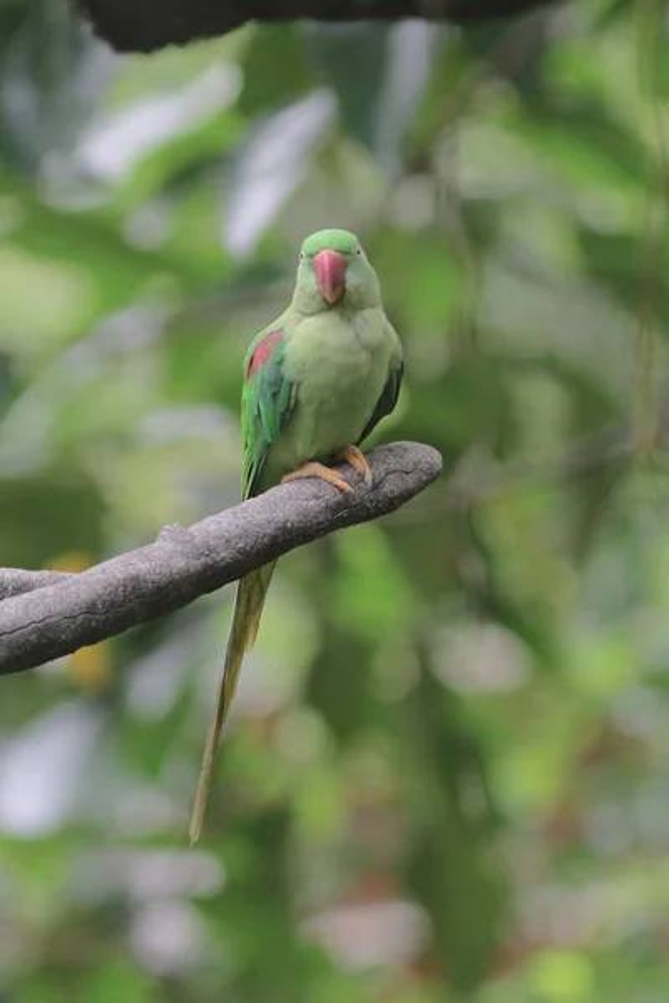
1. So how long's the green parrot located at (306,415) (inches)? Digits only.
20.1
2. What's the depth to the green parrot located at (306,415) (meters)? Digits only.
1.636
